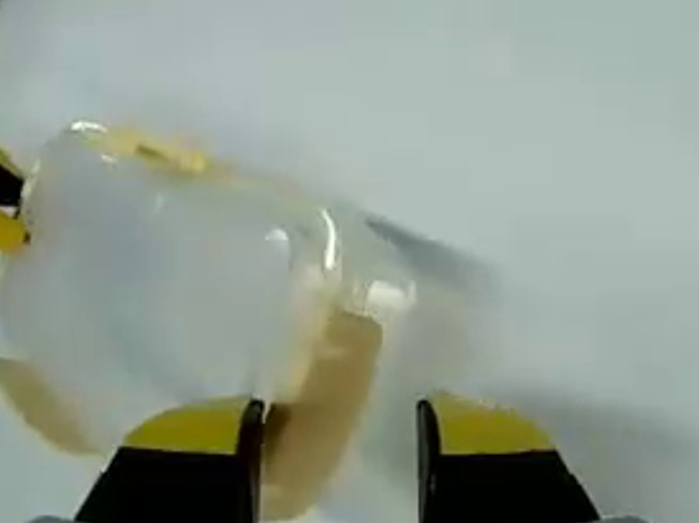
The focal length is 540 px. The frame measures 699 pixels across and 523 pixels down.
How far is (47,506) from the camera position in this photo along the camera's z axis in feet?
0.952

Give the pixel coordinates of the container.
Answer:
[167,297]

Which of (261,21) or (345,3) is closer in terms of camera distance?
(345,3)

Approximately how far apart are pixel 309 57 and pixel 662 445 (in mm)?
225

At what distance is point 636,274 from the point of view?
160 millimetres

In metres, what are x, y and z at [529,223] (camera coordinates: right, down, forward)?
(0.063, -0.012, 0.182)

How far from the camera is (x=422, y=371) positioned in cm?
19.2

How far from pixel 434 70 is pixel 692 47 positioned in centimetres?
10.7

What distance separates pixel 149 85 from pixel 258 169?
0.125 m

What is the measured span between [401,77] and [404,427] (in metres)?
0.142

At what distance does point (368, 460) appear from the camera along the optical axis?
0.195 meters

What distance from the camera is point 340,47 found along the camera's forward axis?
0.240 m

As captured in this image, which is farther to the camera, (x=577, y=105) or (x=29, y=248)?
(x=29, y=248)

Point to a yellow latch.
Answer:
(327,378)

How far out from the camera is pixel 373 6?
23.5cm

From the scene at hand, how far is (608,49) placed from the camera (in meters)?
0.176

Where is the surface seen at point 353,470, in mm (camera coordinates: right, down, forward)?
(2, 81, 197)

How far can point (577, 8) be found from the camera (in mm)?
184

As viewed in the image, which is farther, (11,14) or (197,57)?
(11,14)
